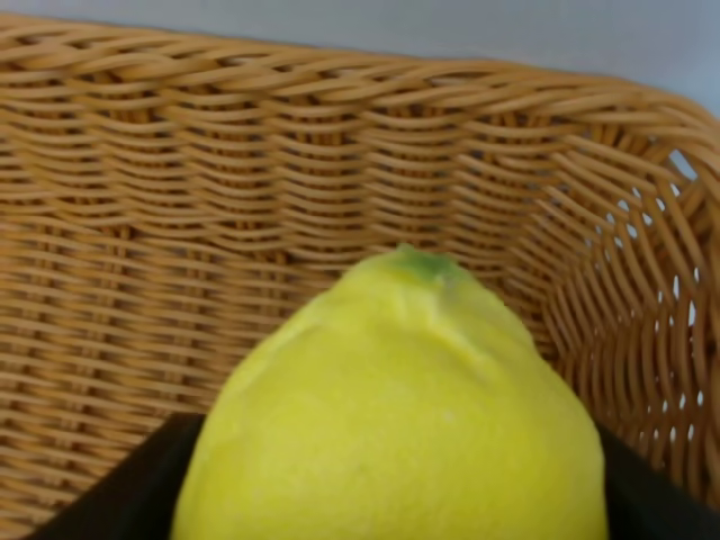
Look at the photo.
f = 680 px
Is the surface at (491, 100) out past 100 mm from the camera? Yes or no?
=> yes
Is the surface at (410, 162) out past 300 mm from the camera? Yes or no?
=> no
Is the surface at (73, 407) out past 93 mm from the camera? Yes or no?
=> yes
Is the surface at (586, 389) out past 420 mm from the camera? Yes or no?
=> no
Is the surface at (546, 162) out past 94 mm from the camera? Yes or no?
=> yes
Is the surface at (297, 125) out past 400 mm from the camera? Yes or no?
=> no
